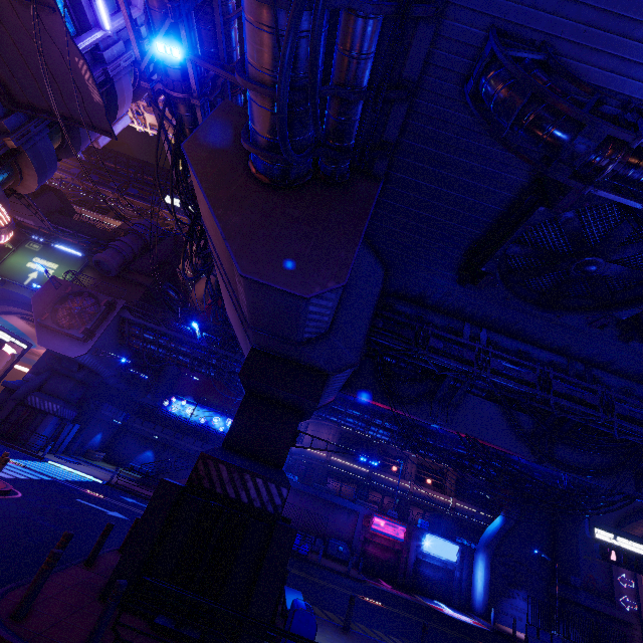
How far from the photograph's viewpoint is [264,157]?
27.2 feet

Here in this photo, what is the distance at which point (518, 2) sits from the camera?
6250 millimetres

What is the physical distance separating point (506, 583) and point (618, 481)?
20.4 m

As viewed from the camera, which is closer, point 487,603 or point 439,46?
point 439,46

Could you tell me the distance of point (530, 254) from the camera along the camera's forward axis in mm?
9719

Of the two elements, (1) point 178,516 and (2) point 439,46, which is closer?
(2) point 439,46

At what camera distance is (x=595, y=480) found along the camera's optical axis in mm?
14883

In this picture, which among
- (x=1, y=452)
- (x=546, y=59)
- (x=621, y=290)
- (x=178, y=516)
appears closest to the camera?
(x=546, y=59)

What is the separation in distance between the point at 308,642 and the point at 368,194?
10.5 meters

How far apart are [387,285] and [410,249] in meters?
2.58

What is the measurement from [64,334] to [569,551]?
47163mm

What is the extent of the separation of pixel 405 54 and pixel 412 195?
12.8 feet

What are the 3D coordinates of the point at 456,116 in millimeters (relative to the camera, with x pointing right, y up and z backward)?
(3441, 5232, -8188)

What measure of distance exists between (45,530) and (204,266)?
45.2 feet

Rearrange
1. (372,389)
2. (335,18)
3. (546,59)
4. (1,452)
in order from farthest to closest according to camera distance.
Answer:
(1,452) > (372,389) > (335,18) > (546,59)

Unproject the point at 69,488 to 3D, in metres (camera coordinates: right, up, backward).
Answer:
(-14.31, -9.51, -18.28)

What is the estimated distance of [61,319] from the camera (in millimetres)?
27453

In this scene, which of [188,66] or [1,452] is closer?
[188,66]

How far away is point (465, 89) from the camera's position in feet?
24.0

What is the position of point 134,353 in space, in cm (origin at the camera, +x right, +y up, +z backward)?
(-2058, -348, -3531)

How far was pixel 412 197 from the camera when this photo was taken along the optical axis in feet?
34.6

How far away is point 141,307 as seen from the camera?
36.3 metres

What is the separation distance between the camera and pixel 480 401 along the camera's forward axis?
1589 cm
